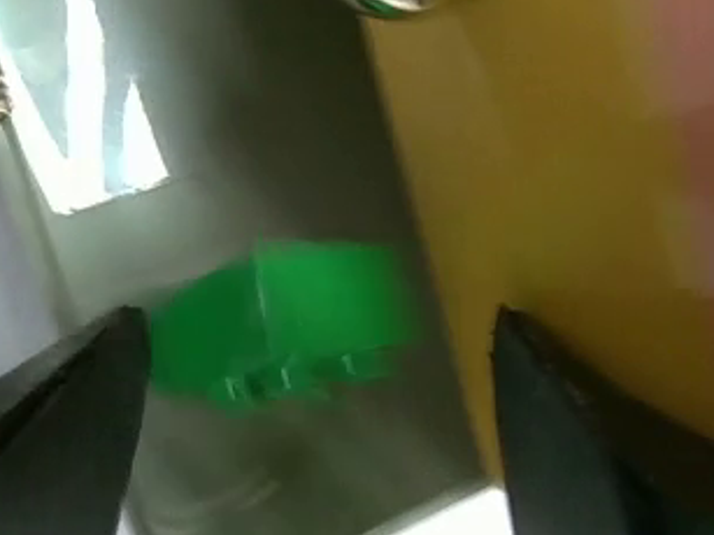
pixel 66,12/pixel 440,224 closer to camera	Pixel 440,224
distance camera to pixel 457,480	190 mm
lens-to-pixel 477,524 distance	301 mm
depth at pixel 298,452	190 mm
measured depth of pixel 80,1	235 mm
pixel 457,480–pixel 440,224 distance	61 mm
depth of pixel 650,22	91 mm
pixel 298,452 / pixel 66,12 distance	131 mm
